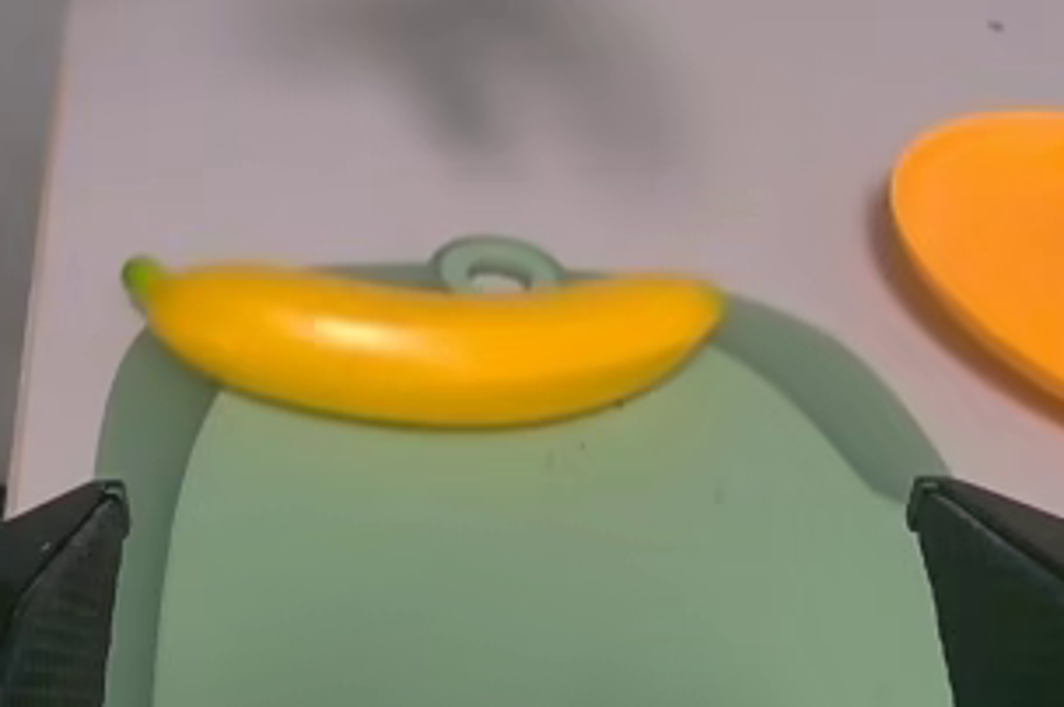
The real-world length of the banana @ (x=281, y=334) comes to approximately 13.3 cm.
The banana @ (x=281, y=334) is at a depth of 33.2 cm.
